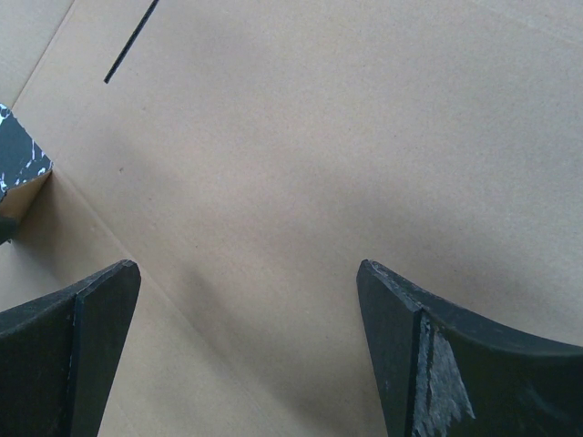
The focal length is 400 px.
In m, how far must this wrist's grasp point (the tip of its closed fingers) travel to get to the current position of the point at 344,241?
0.042

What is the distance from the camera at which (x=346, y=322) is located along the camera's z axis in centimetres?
15.7

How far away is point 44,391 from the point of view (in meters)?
0.082

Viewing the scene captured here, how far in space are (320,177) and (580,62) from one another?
0.097m

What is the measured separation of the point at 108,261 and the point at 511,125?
0.196m

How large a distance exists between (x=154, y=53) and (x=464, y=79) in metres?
0.160

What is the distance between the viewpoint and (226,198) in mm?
185

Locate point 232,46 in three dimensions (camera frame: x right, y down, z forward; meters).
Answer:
(-0.030, -0.085, 0.195)

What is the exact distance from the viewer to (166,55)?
212 mm

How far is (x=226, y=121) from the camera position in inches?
7.51

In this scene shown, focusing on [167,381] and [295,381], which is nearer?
[295,381]

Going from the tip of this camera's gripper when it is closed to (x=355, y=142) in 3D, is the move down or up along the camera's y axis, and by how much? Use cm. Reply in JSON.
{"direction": "up", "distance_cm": 5.0}

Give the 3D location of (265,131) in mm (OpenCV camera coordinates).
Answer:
(-12, -40, 182)

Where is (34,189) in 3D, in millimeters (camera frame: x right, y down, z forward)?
(-159, -18, 232)

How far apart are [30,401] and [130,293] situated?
2.44 inches

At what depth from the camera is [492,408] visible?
0.217 feet

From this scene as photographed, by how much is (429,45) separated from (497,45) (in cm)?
2.4

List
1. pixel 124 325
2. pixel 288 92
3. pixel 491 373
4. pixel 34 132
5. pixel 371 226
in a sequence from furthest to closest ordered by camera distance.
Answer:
pixel 34 132, pixel 288 92, pixel 371 226, pixel 124 325, pixel 491 373

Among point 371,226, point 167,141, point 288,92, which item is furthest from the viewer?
point 167,141

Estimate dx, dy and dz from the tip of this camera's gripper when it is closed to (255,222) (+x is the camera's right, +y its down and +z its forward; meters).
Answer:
(0.001, -0.017, 0.029)

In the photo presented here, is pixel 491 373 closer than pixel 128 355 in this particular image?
Yes

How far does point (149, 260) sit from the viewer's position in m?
0.197

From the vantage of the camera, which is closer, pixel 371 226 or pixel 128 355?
pixel 371 226

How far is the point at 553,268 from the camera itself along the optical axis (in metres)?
0.134

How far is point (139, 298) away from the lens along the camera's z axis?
7.71 inches

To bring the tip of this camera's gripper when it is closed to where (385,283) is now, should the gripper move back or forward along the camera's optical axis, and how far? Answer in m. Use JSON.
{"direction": "back", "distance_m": 0.029}

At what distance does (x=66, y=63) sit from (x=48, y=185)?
3.15 inches
